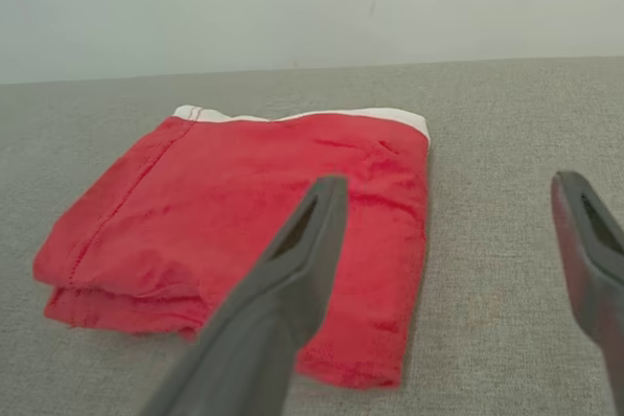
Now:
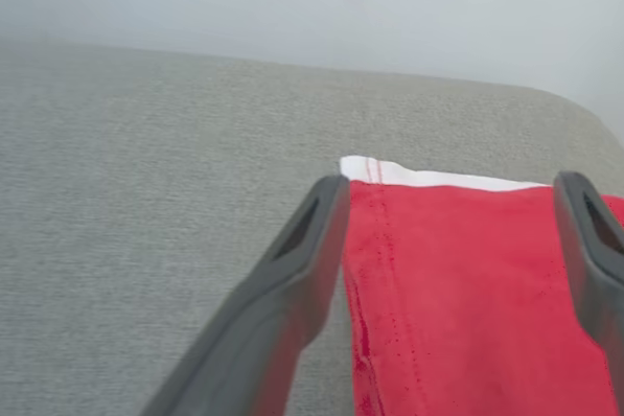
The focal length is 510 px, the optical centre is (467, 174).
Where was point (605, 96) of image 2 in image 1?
out of view
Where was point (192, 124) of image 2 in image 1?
[550, 99]
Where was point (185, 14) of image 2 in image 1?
[478, 43]
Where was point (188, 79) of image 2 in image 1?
[529, 72]
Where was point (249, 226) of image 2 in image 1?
out of view
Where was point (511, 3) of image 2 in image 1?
out of view
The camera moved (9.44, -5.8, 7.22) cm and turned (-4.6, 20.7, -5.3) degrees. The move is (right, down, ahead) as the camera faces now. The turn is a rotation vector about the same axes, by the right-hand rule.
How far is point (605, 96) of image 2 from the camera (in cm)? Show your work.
Match in image 1: out of view, so can't triangulate
Estimated depth ≈ 67.2 cm
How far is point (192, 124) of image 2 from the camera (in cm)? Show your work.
Match in image 1: (550, 99)
Lens distortion: small
With the camera's turn undone = (550, 99) rotated by (4.6, -20.7, 5.3) degrees = (372, 55)
Disparity in x = 372 - 192 = 180 px
Pixels from centre = 372 - 467 = -95 px
Depth = (focal length × move right - pixels from centre × move ahead) / disparity = (510 × 9.44 - (-95) × 7.22) / 180 = (4814.4 - (-685.9)) / 180 = 5500.3 / 180 = 30.6 cm
